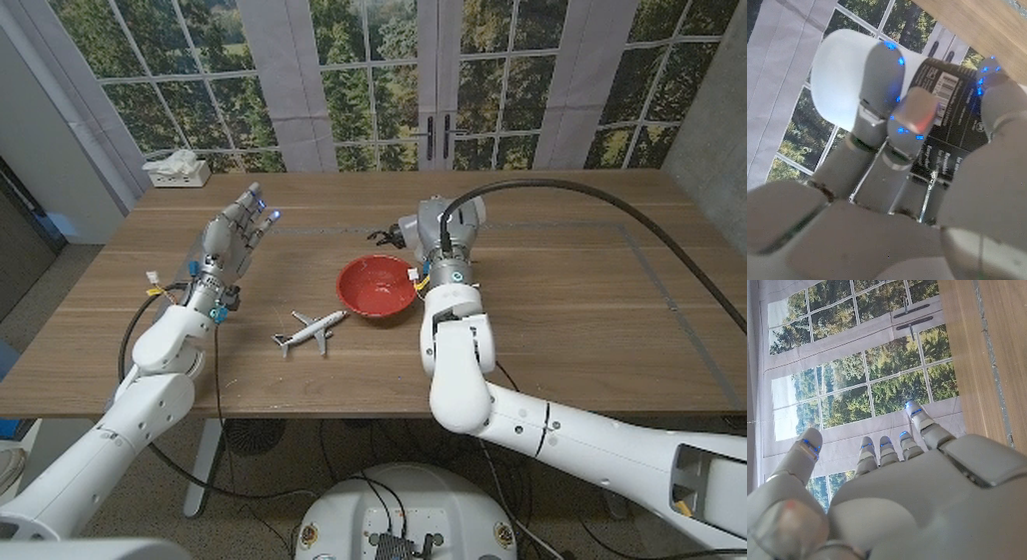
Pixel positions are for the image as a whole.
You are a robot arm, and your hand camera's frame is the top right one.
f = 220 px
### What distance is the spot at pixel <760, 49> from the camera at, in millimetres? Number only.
674

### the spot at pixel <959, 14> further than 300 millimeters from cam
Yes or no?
yes

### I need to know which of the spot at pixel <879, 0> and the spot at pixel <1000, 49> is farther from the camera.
spot at pixel <879, 0>

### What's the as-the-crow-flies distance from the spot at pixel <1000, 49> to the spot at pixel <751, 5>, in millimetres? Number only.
602

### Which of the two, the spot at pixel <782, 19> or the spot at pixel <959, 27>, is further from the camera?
spot at pixel <782, 19>

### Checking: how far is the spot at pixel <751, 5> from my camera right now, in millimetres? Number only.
661

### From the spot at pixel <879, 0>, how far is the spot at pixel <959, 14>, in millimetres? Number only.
232

